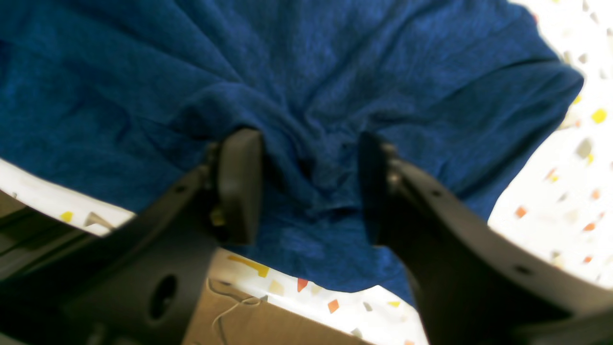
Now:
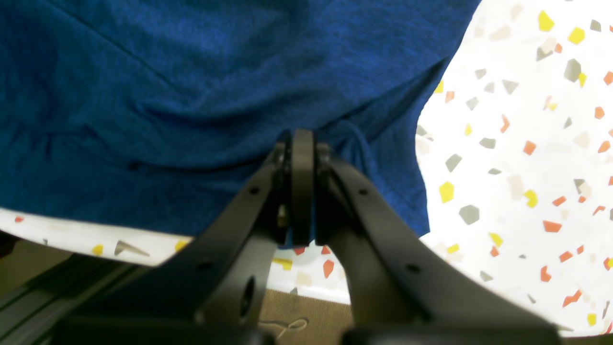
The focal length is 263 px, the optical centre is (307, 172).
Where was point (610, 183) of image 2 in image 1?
[584, 261]
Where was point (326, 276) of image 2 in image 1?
[299, 290]
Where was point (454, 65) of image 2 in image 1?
hidden
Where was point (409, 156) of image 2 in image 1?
hidden
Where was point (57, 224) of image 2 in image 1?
[28, 181]
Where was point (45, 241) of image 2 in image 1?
[14, 194]
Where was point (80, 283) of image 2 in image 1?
[43, 237]
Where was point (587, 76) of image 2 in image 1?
[595, 157]
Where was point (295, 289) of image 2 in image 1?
[265, 296]
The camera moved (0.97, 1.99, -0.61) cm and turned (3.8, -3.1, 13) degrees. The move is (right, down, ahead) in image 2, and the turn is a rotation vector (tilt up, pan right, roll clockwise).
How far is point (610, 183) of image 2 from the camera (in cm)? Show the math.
In image 1: (584, 261)
Lens distortion: too large to triangulate
Estimated depth ≈ 17.5 cm
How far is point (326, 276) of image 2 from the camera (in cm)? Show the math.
In image 1: (299, 290)
Lens distortion: small
Without the rotation = (299, 290) rotated by (-3.8, 3.1, -13) degrees = (343, 309)
Shift in y = 309 − 276 = 33 px
Pixels from centre = 309 − 172 = 137 px
Depth = (focal length × move down − pixels from centre × move ahead) ÷ shift = (263 × 1.99 − 137 × (-0.61)) ÷ 33 = (523.37 − (-83.57)) ÷ 33 = 606.94 ÷ 33 = 18.4 cm
